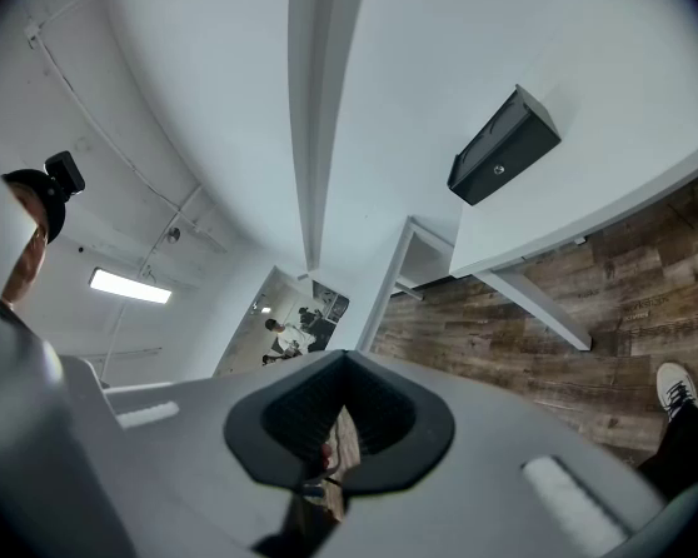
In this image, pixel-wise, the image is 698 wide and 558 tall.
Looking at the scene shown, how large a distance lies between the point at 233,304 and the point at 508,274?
3.656 meters

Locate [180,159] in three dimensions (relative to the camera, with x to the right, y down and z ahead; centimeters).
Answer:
(-181.7, -123.8, 137.4)

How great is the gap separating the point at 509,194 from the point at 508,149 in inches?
3.17

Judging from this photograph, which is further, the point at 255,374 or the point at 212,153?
the point at 212,153

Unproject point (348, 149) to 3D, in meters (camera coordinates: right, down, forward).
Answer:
(-0.001, -0.660, 0.837)

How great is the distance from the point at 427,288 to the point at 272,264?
260.6 cm

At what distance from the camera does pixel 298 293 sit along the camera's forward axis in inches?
211.92

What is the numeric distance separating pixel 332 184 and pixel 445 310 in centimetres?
132.2

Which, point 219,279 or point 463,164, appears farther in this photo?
point 219,279

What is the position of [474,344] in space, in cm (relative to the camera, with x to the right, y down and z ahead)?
(77.3, 41.9, 103.4)

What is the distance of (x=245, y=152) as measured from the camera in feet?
3.106

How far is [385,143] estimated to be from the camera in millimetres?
719

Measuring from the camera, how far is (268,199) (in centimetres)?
141.3

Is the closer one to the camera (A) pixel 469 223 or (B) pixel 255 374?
(B) pixel 255 374

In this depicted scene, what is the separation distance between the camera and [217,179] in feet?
4.958

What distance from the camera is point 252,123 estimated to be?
70.5 centimetres

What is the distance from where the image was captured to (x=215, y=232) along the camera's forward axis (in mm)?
2592

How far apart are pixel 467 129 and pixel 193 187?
2.724 meters

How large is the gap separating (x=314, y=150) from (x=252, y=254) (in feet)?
9.253

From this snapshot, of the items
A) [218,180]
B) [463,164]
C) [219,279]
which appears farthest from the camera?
[219,279]

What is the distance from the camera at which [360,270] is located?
2331mm

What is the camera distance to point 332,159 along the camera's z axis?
0.943 meters

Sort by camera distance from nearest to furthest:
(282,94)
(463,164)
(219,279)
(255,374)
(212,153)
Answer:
(255,374)
(463,164)
(282,94)
(212,153)
(219,279)
